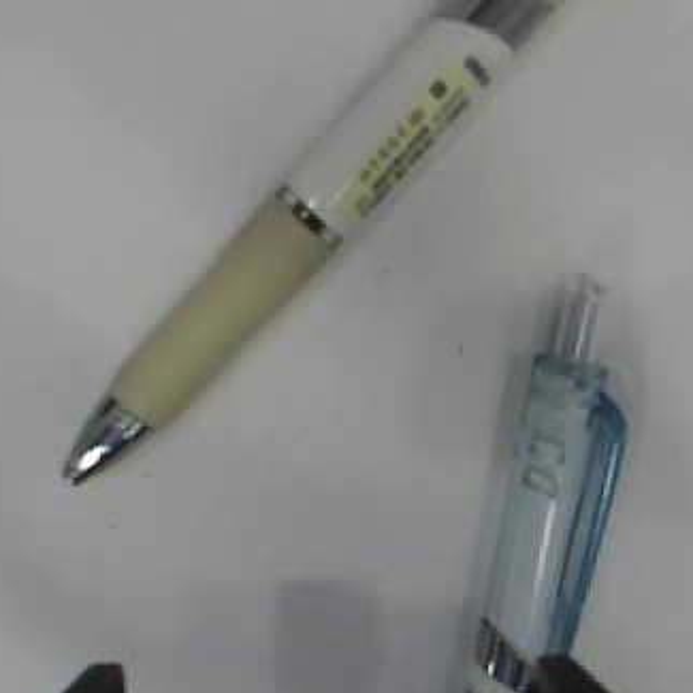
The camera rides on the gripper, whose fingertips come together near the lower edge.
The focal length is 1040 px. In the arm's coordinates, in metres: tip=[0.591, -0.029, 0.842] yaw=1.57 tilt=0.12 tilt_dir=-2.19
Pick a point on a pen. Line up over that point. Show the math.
Pen: at (423, 101)
Spot straight below the gripper: (344, 524)
Error right in the image ≈ 0.010 m
Error up in the image ≈ 0.063 m
Image right, in the arm's axes = (cos(yaw), sin(yaw)) = (cos(1.57), sin(1.57)) = (0.001, 1.000)
Image up, in the arm's axes = (-sin(yaw), cos(yaw)) = (-1.000, 0.001)
Move = error right × image right + error up × image up = 0.010 × (0.001, 1.000) + 0.063 × (-1.000, 0.001) = (-0.063, 0.010) m
New position = tip + move = (0.591, -0.029) + (-0.063, 0.010) = (0.528, -0.019) m
Distance to move = √((-0.063)² + 0.010²) = 0.064 m
Already lined up (within 0.02 m)? 0.064 ≥ 0.02, so no
